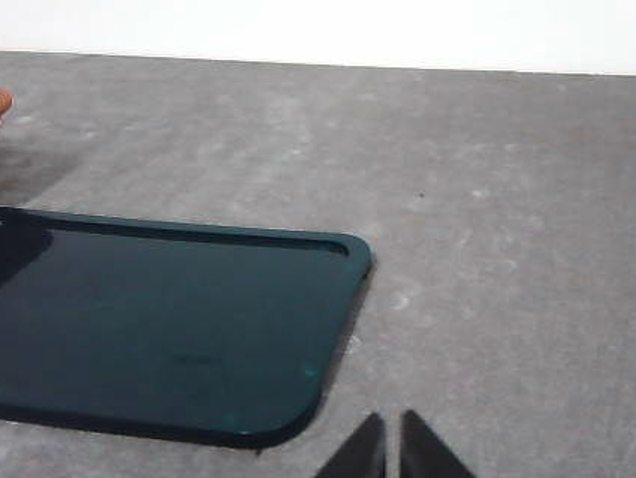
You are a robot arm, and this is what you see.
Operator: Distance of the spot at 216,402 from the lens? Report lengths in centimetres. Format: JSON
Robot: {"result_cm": 29.4}
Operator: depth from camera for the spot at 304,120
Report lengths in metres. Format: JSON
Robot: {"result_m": 0.591}
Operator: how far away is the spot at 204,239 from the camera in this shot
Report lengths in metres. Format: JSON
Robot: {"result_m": 0.420}
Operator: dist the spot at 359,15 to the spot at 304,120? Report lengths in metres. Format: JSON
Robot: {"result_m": 0.170}
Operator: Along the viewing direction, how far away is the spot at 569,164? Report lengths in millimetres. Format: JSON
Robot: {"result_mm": 486}
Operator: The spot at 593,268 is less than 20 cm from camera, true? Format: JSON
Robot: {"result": false}
